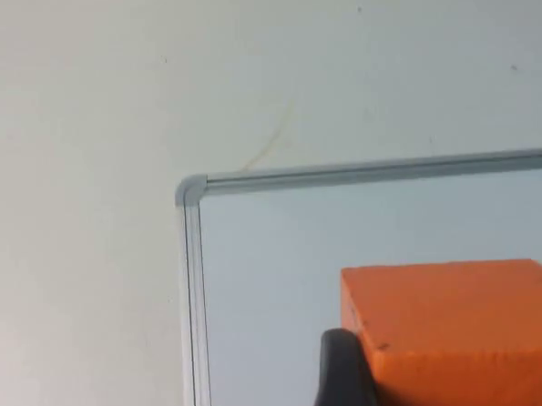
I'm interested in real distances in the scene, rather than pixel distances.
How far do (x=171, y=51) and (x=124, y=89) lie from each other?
0.055 meters

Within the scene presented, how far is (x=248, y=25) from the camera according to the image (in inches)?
19.86

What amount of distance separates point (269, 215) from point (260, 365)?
0.112m

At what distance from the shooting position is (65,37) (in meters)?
0.491

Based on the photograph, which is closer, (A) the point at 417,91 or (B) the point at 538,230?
(B) the point at 538,230

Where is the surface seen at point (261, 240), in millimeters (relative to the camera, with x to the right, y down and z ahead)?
(-7, 29, 422)

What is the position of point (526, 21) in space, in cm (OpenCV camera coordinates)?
(23.3, -16.5, 51.5)

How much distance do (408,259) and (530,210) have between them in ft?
0.348

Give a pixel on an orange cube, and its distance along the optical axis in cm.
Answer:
(450, 333), 10.7 cm

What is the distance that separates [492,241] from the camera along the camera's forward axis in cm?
42.5

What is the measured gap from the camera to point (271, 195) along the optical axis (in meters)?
0.437

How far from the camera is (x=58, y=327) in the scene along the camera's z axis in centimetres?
39.5

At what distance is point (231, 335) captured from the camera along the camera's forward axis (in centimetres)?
39.4

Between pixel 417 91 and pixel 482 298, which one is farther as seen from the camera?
pixel 417 91

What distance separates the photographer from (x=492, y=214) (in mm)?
434

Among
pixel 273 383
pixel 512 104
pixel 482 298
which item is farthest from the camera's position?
pixel 512 104

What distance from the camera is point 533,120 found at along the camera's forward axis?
0.473 m
